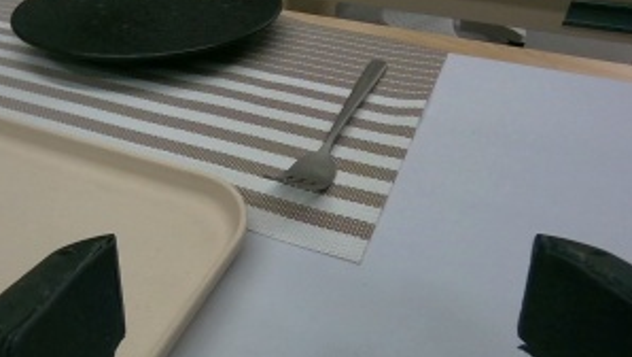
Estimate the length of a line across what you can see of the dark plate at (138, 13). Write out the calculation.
Actual size ≈ 19.9 cm
Edge pixels: (13, 14), (276, 14)
Size in the image = 276 - 13 = 263 px
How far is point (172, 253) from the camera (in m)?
0.194
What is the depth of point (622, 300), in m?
0.073
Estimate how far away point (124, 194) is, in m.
0.222
